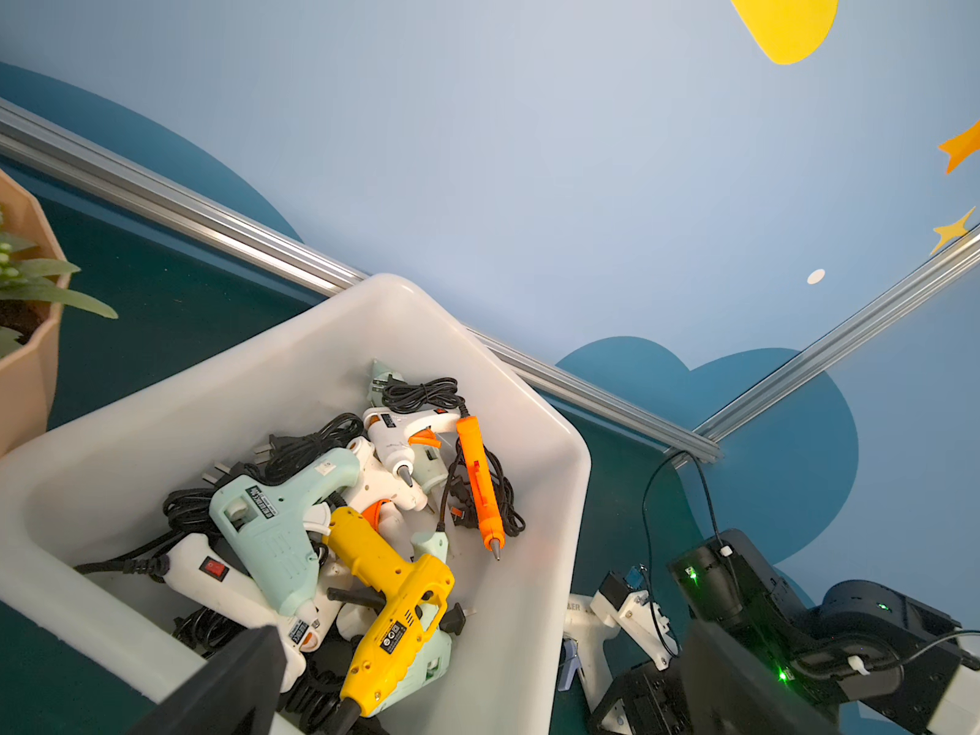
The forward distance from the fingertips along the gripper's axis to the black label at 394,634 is 11.2 centimeters.
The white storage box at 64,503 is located 24.0 centimeters from the end effector's fingertips.
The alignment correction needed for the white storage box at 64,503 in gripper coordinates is 21.3 centimeters to the left and 5.0 centimeters down.
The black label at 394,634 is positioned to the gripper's left.
